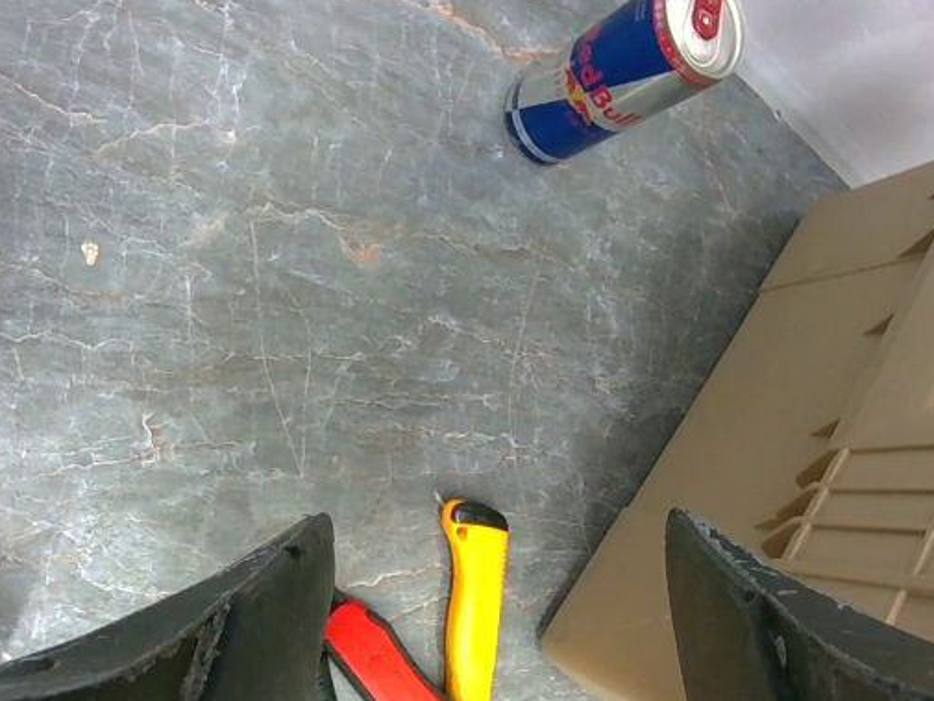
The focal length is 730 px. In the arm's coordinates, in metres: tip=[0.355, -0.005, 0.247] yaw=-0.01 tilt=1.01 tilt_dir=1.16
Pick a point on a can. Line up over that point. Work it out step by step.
Can: pixel (659, 49)
Spot straight below the gripper: (242, 494)
Gap right in the picture ≈ 0.147 m
Gap up in the picture ≈ 0.199 m
Picture right, in the arm's axes = (cos(yaw), sin(yaw)) = (cos(-0.01), sin(-0.01)) = (1.000, -0.010)
Picture up, in the arm's axes = (-sin(yaw), cos(yaw)) = (0.010, 1.000)
Move = gap right × picture right + gap up × picture up = 0.147 × (1.000, -0.010) + 0.199 × (0.010, 1.000) = (0.149, 0.198) m
New position = tip + move = (0.355, -0.005) + (0.149, 0.198) = (0.504, 0.193) m
Distance to move = √(0.149² + 0.198²) = 0.248 m
Lined up to begin with (within 0.02 m)? 0.248 ≥ 0.02, so no
